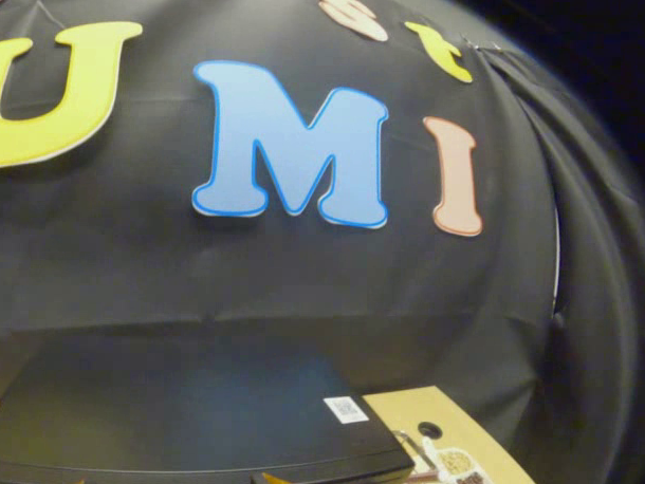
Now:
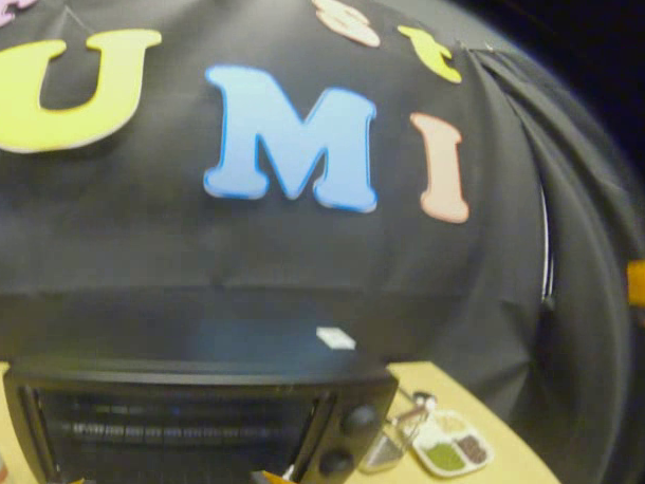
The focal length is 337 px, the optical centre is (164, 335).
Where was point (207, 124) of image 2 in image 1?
[197, 130]
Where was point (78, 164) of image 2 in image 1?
[50, 181]
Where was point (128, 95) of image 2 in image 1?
[101, 98]
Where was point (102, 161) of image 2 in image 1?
[77, 177]
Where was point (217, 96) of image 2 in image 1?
[208, 98]
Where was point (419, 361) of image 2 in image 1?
[423, 386]
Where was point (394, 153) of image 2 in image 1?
[406, 161]
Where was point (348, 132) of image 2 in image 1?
[358, 137]
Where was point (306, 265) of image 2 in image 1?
[309, 292]
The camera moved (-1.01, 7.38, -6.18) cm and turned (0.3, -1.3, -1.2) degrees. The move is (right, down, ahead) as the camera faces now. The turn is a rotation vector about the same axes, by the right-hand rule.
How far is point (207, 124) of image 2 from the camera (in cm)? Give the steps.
Same point in image 1: (197, 130)
Lens distortion: too large to triangulate
Depth by eye ≈ 47.3 cm
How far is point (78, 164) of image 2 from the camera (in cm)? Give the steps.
Same point in image 1: (50, 181)
Lens distortion: too large to triangulate
Depth by eye ≈ 48.9 cm
